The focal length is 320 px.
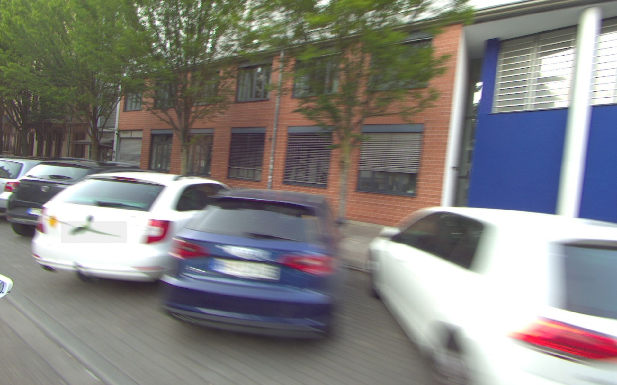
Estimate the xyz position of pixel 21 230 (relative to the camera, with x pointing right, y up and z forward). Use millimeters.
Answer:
(-5454, -539, 5992)

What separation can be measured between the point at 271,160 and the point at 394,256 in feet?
37.5

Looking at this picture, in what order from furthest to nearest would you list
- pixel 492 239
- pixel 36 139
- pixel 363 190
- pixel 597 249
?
pixel 36 139 → pixel 363 190 → pixel 492 239 → pixel 597 249

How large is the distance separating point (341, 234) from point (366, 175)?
35.1ft

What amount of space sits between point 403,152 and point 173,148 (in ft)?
44.8

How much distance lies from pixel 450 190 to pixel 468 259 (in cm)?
1045

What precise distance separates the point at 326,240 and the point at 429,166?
9.09 meters

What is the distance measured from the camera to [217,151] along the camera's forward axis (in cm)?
1679

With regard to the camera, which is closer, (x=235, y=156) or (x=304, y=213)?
(x=304, y=213)

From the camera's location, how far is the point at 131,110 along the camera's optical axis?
71.0ft

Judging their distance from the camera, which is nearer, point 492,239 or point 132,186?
point 492,239

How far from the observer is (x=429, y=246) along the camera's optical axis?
2.97 m

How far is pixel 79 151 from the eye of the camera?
25.5m

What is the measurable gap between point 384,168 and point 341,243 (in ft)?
29.0

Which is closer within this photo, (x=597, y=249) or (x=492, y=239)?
(x=597, y=249)

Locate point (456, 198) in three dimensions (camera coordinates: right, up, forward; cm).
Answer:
(610, 12, 1316)

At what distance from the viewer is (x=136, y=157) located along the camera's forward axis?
77.3ft

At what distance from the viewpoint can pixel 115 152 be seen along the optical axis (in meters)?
22.4

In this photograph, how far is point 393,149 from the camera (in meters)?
11.7

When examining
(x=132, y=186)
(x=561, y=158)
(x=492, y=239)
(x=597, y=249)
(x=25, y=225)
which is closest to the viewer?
(x=597, y=249)

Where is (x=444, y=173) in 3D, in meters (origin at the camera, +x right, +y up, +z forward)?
(4.55, 0.91, 10.71)

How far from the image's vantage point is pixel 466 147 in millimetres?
14792

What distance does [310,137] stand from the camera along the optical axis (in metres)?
16.1
